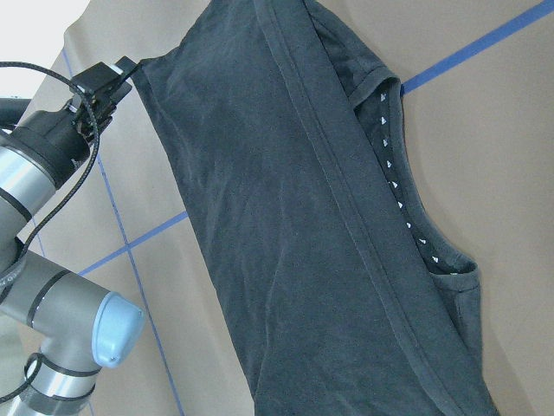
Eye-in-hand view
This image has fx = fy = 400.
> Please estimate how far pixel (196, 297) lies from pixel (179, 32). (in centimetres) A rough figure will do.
roughly 38 centimetres
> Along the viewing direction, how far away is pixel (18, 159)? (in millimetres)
Close to 407 millimetres.
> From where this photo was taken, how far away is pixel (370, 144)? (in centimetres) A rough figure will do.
Its depth is about 39 centimetres.
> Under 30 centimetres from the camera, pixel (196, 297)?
Nope.
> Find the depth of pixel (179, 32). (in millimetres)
Around 542 millimetres.
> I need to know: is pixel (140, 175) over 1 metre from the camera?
Nope.
